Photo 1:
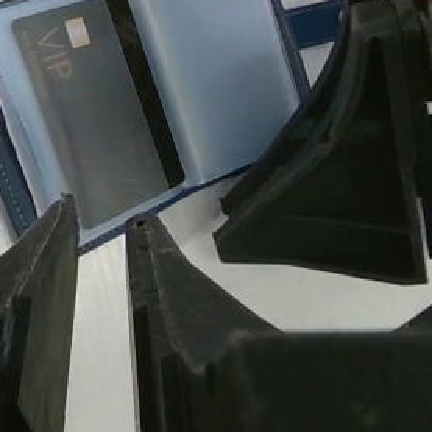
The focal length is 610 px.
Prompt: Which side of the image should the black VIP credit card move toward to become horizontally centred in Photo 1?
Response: right

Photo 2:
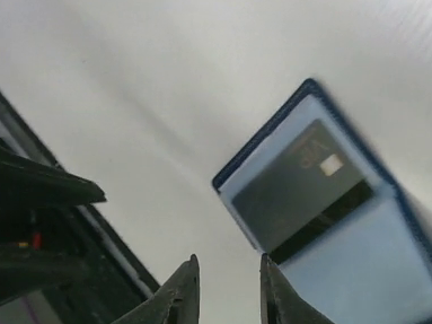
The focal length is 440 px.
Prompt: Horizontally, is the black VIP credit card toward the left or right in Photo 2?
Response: right

